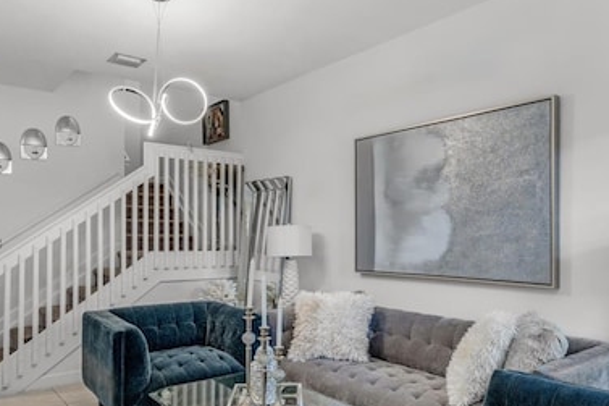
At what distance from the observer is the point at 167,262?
16.6ft

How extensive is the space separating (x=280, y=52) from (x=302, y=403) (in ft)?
9.46

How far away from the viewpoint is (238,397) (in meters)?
2.40

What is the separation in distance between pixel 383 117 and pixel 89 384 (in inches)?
113

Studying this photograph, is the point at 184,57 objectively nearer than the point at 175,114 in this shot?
Yes

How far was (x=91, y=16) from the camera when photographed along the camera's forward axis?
3544mm

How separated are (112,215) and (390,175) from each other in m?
2.65

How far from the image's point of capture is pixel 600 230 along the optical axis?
2674 mm

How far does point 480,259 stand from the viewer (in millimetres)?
3157

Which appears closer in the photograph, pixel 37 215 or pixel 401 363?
pixel 401 363

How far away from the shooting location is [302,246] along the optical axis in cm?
427

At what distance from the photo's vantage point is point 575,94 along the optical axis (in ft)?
9.31

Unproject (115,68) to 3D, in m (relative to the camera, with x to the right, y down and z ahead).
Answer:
(-1.70, -1.19, 4.67)

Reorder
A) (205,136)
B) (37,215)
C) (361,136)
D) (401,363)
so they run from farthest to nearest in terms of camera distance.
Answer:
(205,136) > (37,215) > (361,136) > (401,363)

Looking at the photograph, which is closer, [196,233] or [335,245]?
[335,245]

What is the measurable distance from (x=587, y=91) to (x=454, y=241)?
115 cm

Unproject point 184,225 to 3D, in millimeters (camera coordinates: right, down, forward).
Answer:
(-1221, 244, 5169)

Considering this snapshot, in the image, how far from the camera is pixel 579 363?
87.0 inches

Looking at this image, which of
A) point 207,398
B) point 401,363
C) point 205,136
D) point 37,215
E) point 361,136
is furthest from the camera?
point 205,136

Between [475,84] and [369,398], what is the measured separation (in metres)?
2.10

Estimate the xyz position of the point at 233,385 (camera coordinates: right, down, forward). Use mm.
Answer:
(-398, 1029, 2754)

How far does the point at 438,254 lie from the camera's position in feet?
11.2

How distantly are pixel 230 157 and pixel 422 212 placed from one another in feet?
8.98
